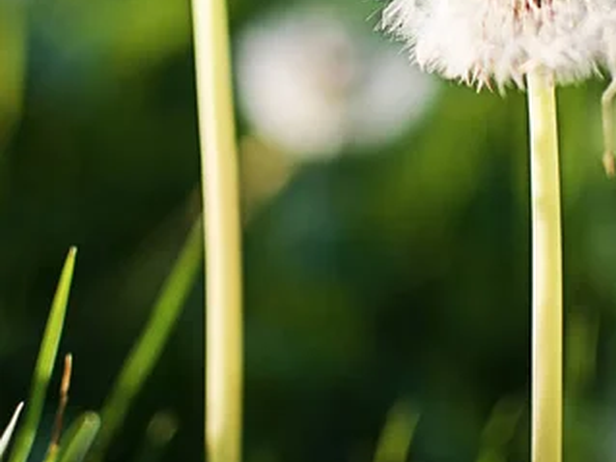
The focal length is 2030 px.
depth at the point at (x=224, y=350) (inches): 11.7
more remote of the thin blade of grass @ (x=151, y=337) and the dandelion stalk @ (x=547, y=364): thin blade of grass
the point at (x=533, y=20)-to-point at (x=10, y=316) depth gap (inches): 7.9
